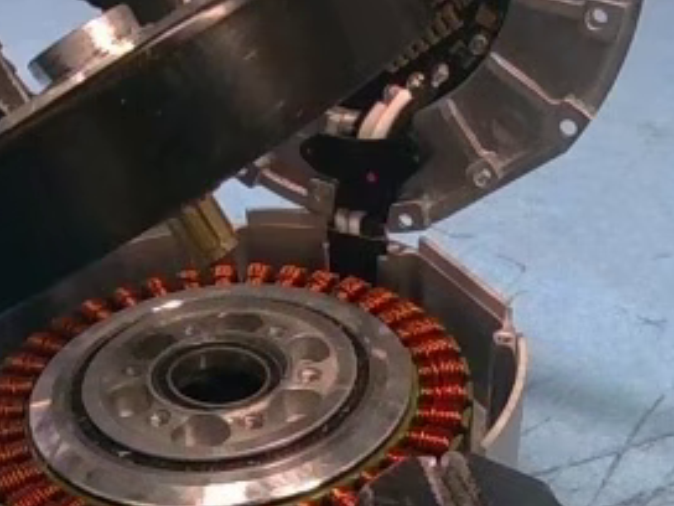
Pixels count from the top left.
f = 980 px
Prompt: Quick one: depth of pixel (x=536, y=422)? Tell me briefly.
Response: Somewhere near 186mm.

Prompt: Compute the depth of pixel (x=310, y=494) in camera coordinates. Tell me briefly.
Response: Looks like 133mm.

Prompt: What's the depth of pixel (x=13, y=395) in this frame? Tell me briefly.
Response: Depth: 156mm.

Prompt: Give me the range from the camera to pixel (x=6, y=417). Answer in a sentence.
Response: The camera is 152mm from pixel (x=6, y=417).

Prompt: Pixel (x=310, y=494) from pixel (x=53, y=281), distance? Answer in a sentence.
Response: That's roughly 49mm.

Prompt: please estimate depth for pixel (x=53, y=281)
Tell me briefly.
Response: Somewhere near 105mm.

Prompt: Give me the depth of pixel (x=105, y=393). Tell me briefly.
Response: 151mm, roughly.

